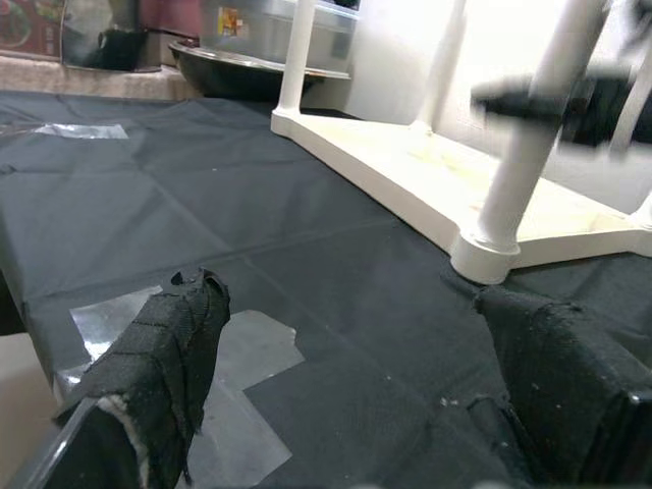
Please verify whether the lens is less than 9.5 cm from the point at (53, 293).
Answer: No
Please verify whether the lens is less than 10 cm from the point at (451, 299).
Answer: No
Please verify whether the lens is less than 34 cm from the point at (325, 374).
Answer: Yes
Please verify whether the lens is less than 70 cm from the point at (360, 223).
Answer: Yes
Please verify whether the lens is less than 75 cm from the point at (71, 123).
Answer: Yes
